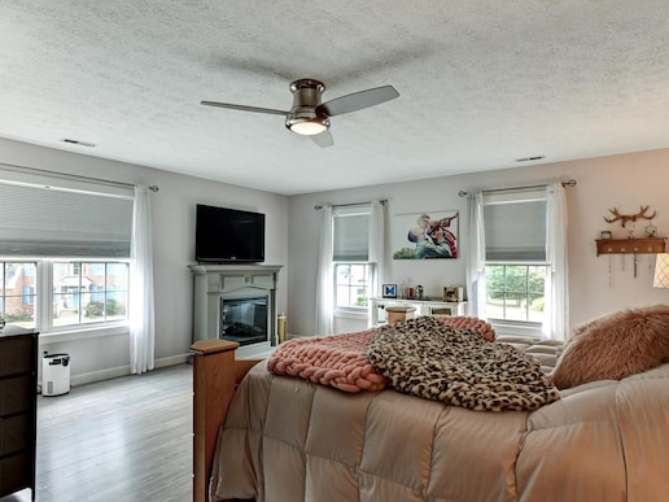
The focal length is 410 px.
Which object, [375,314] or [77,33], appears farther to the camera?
[375,314]

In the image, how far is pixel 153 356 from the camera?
16.6 ft

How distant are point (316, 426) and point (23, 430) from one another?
5.84ft

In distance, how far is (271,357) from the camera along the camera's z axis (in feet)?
6.79

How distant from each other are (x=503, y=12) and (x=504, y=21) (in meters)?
0.08

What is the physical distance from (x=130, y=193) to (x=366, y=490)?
14.7 feet

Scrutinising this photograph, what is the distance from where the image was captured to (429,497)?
139cm

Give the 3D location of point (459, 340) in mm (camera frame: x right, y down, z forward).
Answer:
(706, 506, 2291)

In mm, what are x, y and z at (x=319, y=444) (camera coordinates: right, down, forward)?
(-61, 804, 1691)

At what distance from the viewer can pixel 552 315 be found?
460cm

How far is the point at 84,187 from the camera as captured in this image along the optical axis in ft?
14.8

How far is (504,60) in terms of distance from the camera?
2.34 m

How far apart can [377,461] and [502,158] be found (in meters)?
3.95

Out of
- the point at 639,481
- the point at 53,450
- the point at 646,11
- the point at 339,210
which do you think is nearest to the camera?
the point at 639,481

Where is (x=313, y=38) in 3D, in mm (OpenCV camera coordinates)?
(-109, -1098, 2151)

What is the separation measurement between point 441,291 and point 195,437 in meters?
4.13

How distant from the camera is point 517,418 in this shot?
4.40 ft

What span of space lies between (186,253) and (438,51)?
429cm

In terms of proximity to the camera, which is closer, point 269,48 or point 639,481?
point 639,481

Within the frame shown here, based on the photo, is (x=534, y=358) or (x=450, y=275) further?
(x=450, y=275)

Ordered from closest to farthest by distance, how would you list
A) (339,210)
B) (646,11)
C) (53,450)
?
(646,11)
(53,450)
(339,210)

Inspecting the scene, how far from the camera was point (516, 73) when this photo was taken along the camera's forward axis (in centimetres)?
250

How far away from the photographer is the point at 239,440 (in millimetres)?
1978
